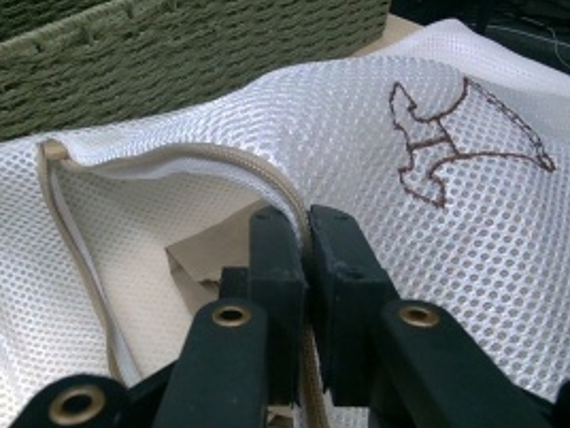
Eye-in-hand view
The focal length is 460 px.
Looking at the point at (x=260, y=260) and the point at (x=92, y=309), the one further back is the point at (x=92, y=309).
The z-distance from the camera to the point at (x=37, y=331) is 0.217 meters.
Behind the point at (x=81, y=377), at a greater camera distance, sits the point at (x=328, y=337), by 0.021 meters.
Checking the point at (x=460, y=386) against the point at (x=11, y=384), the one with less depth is the point at (x=460, y=386).
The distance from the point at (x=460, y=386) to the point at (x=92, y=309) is 0.205 meters.
